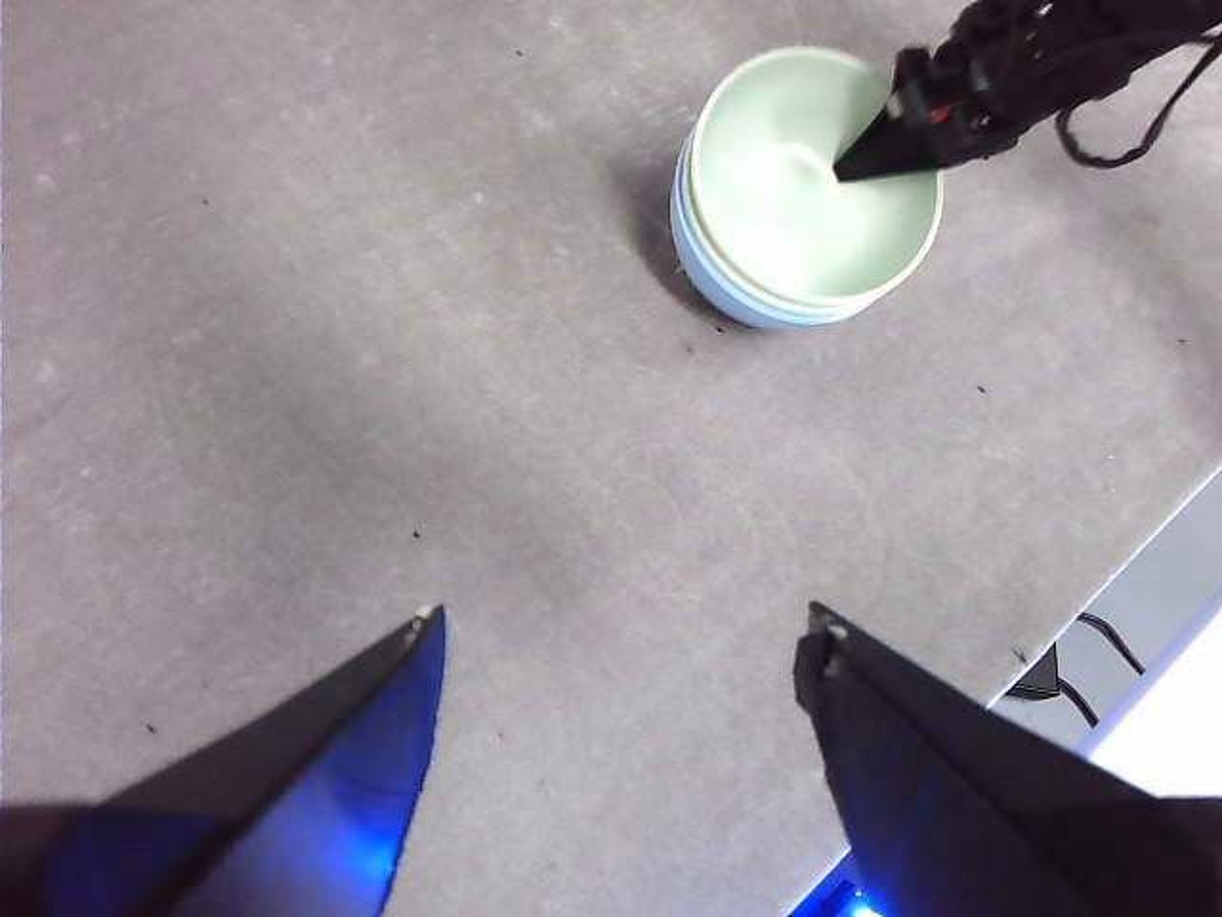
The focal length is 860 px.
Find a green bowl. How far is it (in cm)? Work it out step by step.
Pixel: (812, 239)
Edge pixels: (741, 65), (872, 300)
Apparent span = sqrt((872 - 741)^2 + (300 - 65)^2) = 269 px
Real span: about 14.7 cm
Distance from the camera = focal length * real span / apparent span = 860 * 14.7 / 269 = 47.0 cm
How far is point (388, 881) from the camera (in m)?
0.11
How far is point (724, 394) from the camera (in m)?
0.52
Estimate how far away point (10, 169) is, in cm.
50.8
